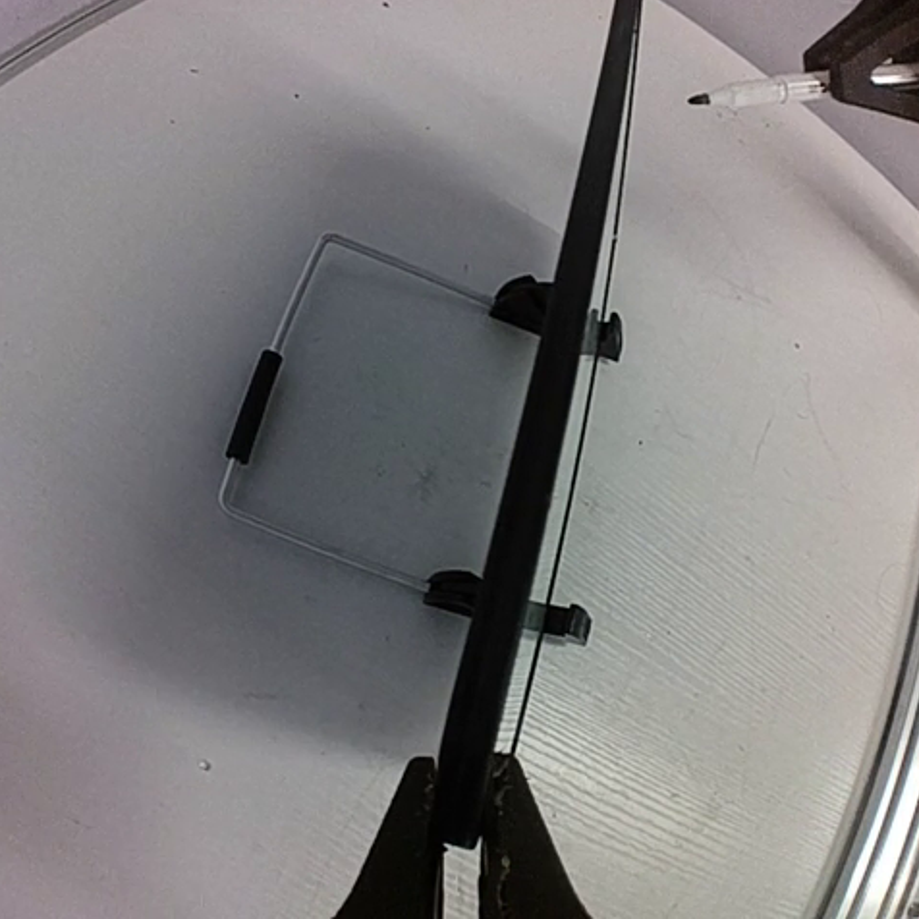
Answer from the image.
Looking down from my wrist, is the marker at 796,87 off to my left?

no

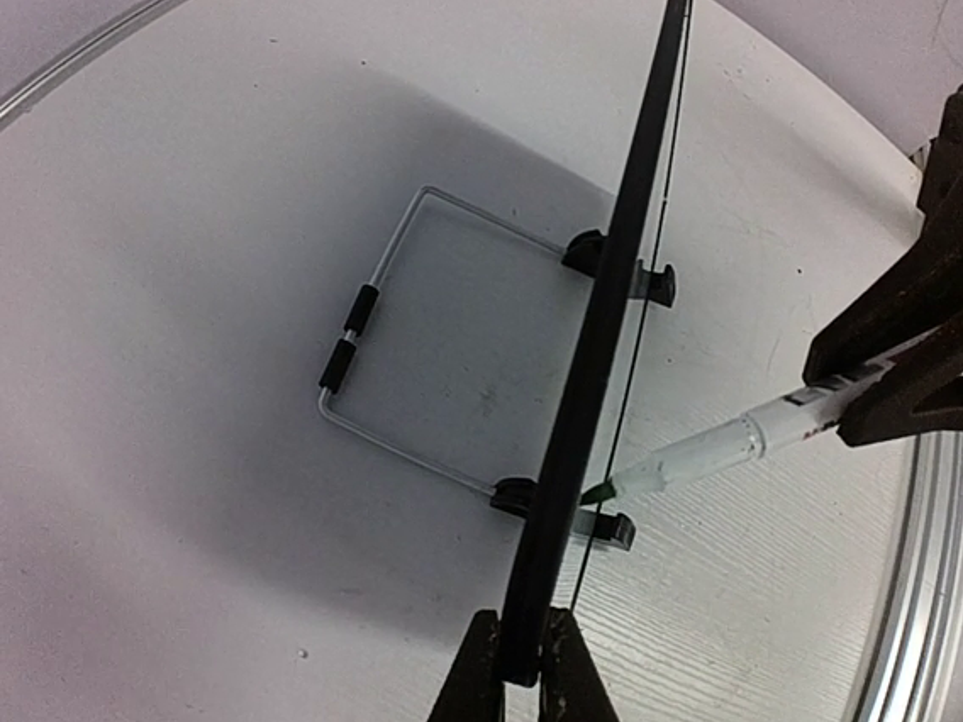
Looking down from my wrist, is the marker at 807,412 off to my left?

no

